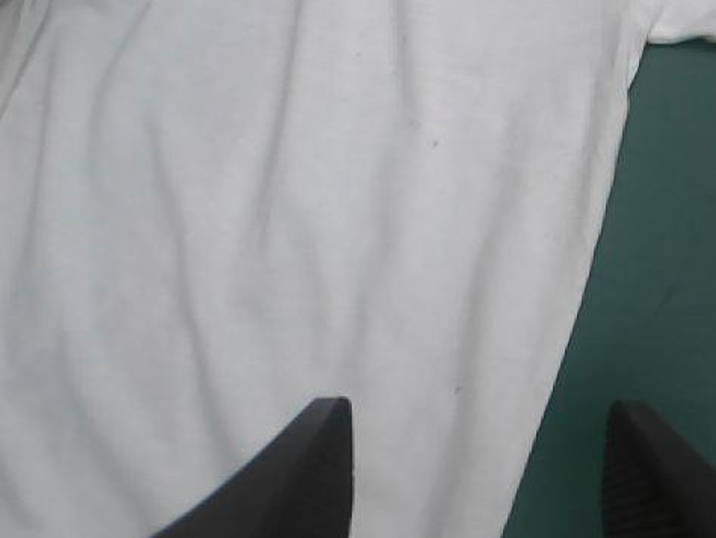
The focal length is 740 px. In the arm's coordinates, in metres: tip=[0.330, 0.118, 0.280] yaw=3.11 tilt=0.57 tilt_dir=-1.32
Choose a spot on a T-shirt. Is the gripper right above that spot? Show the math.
T-shirt: at (292, 201)
Spot straight below the gripper: (550, 417)
Gap right in the picture ≈ -0.117 m
Gap up in the picture ≈ 0.093 m
Picture right, in the arm's axes = (cos(yaw), sin(yaw)) = (cos(3.11), sin(3.11)) = (-1.000, 0.032)
Picture up, in the arm's axes = (-sin(yaw), cos(yaw)) = (-0.032, -1.000)
Move = gap right · picture right + gap up · picture up = -0.117 · (-1.000, 0.032) + 0.093 · (-0.032, -1.000) = (0.114, -0.097) m
Goal = tip + move = (0.330, 0.118) + (0.114, -0.097) = (0.444, 0.021) m
Length of the move = √(0.114² + (-0.097)²) = 0.150 m
Lined up (within 0.02 m)? 0.150 ≥ 0.02, so no
